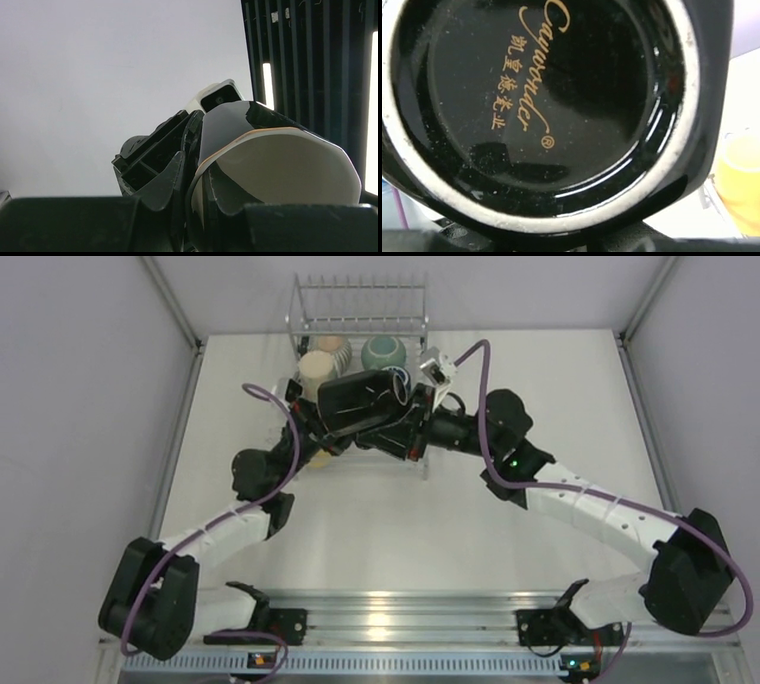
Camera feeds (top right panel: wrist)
Counting only the direction the gripper points, the small yellow cup at <749, 180> is ahead of the jaw tips by 3 inches.
Laterally, the small yellow cup at <749, 180> lies away from the gripper tips by 7 inches to the right.
